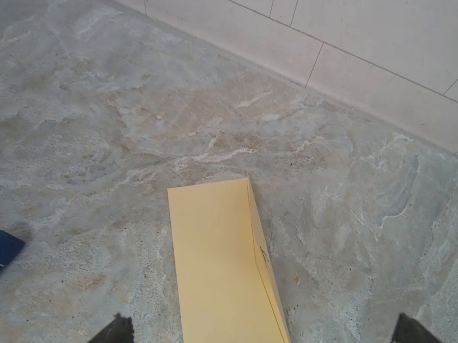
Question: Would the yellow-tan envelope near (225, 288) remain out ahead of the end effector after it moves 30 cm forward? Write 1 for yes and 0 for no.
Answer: 0

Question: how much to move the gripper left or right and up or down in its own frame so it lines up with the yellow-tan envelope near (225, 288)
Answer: left: 3.9 cm and down: 15.1 cm

